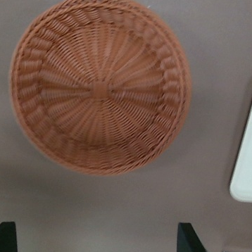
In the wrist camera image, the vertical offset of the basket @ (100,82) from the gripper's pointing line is 10 cm up.
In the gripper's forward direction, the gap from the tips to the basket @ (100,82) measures 33 cm.
